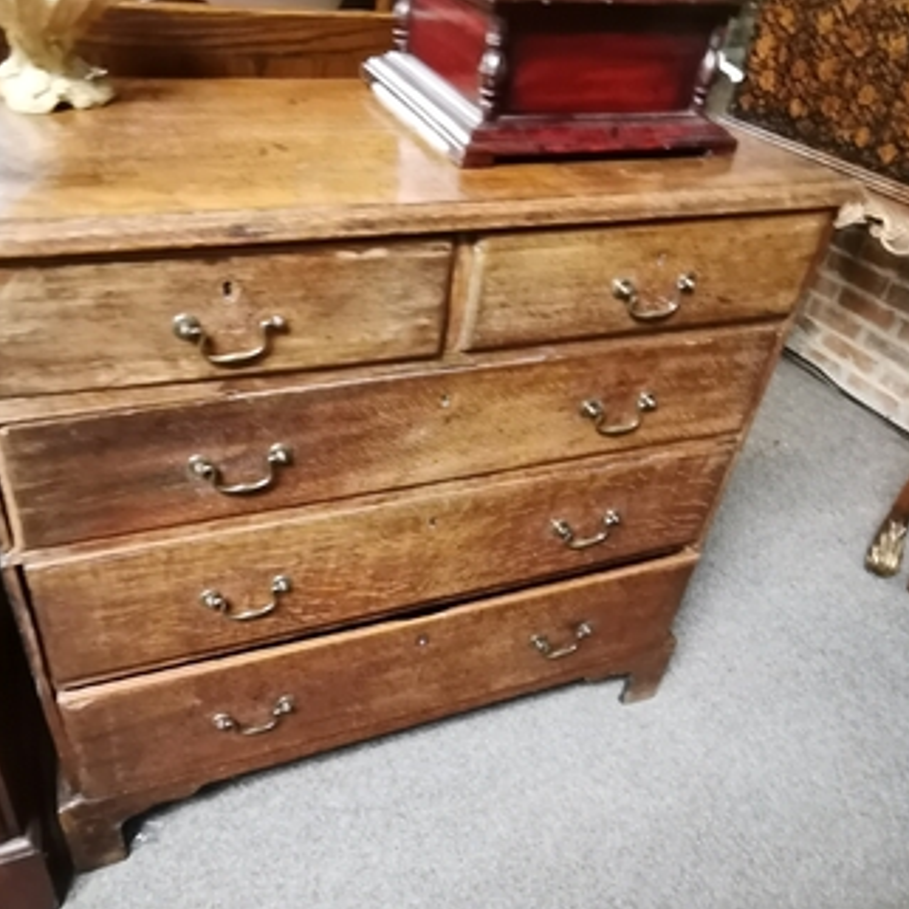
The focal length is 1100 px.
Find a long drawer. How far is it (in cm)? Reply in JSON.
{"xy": [368, 436], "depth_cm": 126.5}
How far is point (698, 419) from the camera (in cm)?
146.4
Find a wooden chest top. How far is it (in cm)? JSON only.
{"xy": [269, 173], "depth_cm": 112.0}
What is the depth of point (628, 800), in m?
1.741
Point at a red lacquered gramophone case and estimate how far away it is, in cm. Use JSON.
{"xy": [551, 55], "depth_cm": 120.0}
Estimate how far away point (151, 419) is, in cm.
114.0
